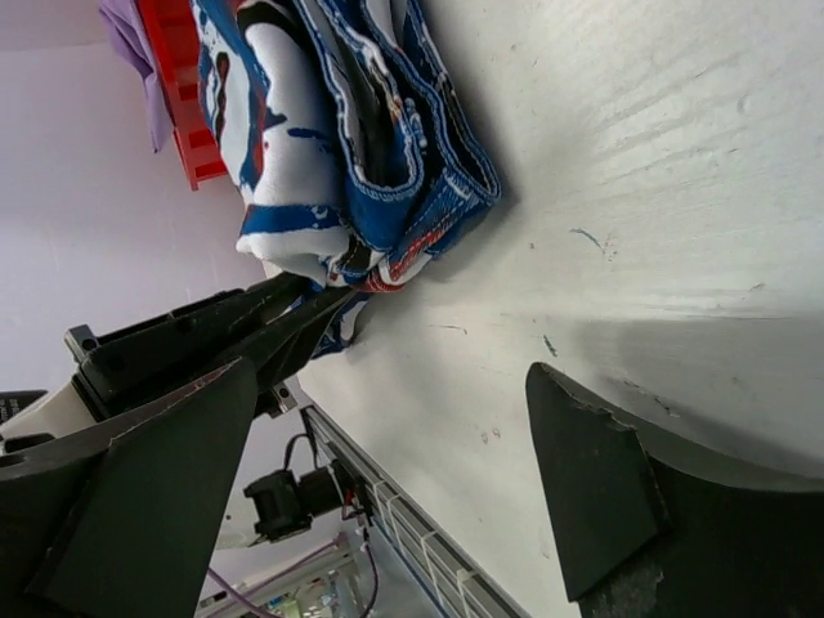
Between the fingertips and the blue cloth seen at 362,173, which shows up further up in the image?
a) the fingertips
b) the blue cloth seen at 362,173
b) the blue cloth seen at 362,173

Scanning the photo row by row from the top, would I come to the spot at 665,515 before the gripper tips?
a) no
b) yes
a) no

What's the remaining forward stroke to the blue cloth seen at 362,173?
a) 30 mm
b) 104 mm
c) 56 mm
c) 56 mm

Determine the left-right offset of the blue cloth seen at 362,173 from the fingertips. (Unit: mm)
left 10 mm

